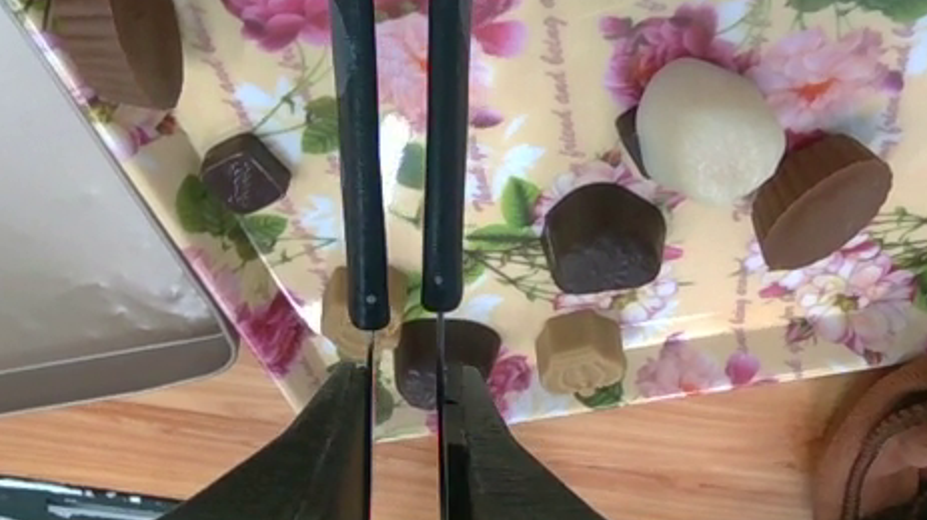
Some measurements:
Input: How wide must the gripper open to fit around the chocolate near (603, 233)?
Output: Around 3.1 cm
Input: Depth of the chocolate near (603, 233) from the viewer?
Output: Around 21.8 cm
